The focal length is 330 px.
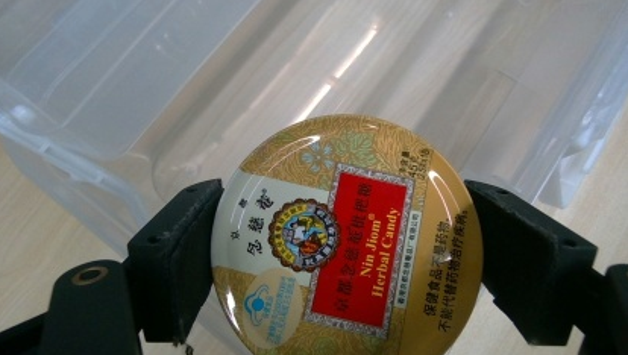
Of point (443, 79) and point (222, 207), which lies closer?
point (222, 207)

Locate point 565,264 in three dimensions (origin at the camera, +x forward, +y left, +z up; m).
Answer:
(0.066, -0.050, -0.018)

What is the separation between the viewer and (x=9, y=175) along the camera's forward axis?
0.749 feet

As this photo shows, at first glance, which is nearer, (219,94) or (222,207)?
(222,207)

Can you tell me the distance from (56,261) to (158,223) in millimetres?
199

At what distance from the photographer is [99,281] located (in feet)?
0.199

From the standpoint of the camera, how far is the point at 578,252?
2.56 inches

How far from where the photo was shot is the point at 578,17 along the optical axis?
0.248 m

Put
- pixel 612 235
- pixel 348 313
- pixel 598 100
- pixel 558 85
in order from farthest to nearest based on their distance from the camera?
pixel 558 85, pixel 612 235, pixel 598 100, pixel 348 313

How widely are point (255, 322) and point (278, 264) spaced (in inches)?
0.57

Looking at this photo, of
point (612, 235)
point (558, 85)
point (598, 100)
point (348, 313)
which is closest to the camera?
point (348, 313)

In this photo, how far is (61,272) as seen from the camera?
0.211 m

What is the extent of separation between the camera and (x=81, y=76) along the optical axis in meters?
0.245

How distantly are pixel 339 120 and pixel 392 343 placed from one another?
5.5 cm

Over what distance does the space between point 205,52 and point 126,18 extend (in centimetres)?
7.2

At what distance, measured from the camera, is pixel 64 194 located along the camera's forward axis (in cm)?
22.4

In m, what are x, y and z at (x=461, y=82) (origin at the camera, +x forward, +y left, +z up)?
(0.236, -0.106, 0.068)

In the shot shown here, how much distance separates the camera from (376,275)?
7.8 centimetres

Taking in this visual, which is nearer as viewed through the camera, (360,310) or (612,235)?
(360,310)

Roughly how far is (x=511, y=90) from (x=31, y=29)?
1.205ft

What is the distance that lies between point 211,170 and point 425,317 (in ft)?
0.592

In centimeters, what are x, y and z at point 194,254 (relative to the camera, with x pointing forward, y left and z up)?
(7.6, 2.7, -1.8)

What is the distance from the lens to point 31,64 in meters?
0.249
